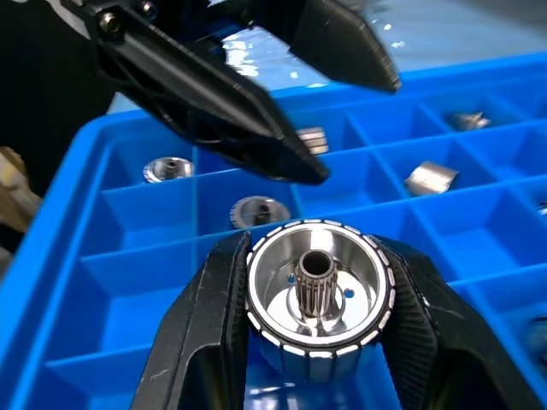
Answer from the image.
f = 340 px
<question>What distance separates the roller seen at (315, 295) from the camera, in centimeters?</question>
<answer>7.5 centimeters</answer>
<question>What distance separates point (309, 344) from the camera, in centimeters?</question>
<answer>7.0 centimeters</answer>
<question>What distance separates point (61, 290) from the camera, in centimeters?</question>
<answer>13.0 centimeters</answer>
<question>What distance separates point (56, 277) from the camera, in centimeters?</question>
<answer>13.4 centimeters</answer>
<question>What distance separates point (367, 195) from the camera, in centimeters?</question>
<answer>20.5 centimeters</answer>
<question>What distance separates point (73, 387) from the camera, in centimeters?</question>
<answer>11.7 centimeters</answer>
